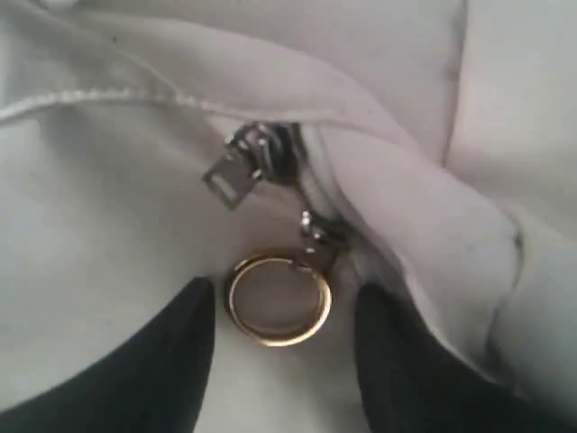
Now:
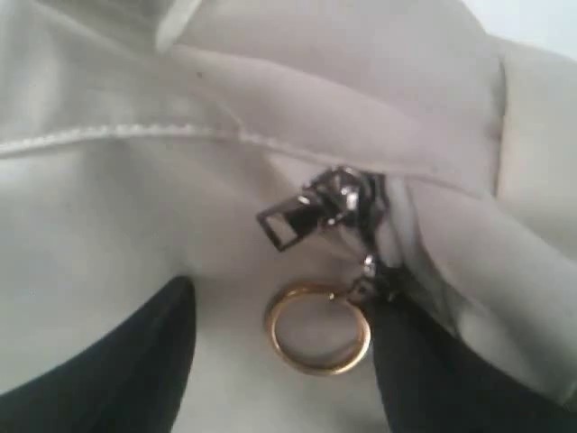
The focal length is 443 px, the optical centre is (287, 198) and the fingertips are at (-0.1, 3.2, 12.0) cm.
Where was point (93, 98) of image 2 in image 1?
[39, 66]
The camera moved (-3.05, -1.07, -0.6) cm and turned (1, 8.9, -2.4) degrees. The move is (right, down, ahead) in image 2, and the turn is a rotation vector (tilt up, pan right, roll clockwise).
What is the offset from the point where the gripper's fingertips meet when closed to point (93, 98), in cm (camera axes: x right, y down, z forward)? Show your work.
In image 1: (39, 66)
Lens distortion: small
With the camera's turn undone = (39, 66) rotated by (-1, -8.9, 2.4) degrees = (-53, 48)
Parallax in x = -53 - 93 = -146 px
Pixels from centre = -53 - 287 = -340 px
Depth = (focal length · move right - pixels from centre · move ahead) / parallax = (443 · (-3.05) - (-340) · (-0.6)) / (-146) = (-1351.15 - 204) / (-146) = -1555.15 / (-146) = 10.7 cm
Right of the camera = (x - centre x) · depth / focal length = (93 - 287) · 10.7 / 443 = -4.7 cm
Down from the camera = (y - centre y) · depth / focal length = (98 - 198) · 10.7 / 443 = -2.4 cm
From the fingertips = (right, down, depth) - fingertips = (-4.7, -2.4, 10.7) - (-0.1, 3.2, 12.0) = (-4.6, -5.6, -1.3) cm
Would closing now pinch that exact spot? no
